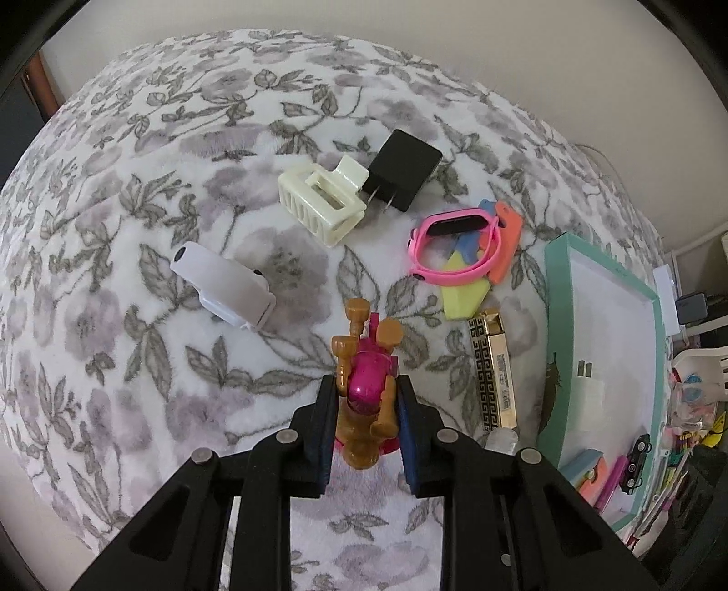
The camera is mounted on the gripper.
Depth difference? the tray at (558, 318) vs. the spot at (198, 303). Round it.
=> about 3 centimetres
Now find how far the tray at (558, 318) is from the gold patterned box at (494, 373). Round it.
=> about 8 centimetres
i need the depth for the black charger at (405, 171)
Round it.
=> about 17 centimetres
So how far away from us is the spot at (260, 252) in this picture? Round it.
=> about 17 centimetres
what is distance between the black charger at (405, 171) and the spot at (363, 393)
Round it.
=> about 15 centimetres
Which lies at the greater depth: the gold patterned box at (494, 373) or the spot at (515, 294)?
=> the spot at (515, 294)
depth from camera for the spot at (305, 180)
Round it.
=> about 16 centimetres
how far is it the spot at (198, 303) to the spot at (305, 180)
Round it.
=> about 10 centimetres
